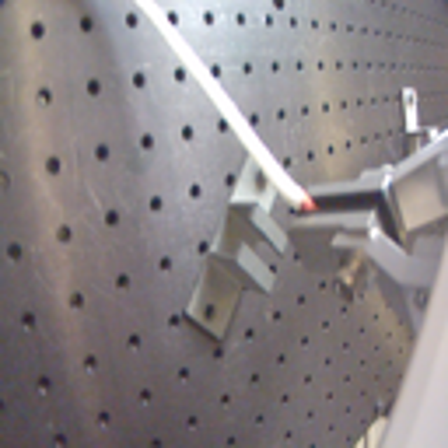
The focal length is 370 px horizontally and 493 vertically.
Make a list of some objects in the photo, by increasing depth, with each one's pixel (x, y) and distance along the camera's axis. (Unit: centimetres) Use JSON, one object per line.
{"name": "metal bracket", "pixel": [232, 267], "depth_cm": 20.2}
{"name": "metal bracket", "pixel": [418, 134], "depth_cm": 35.3}

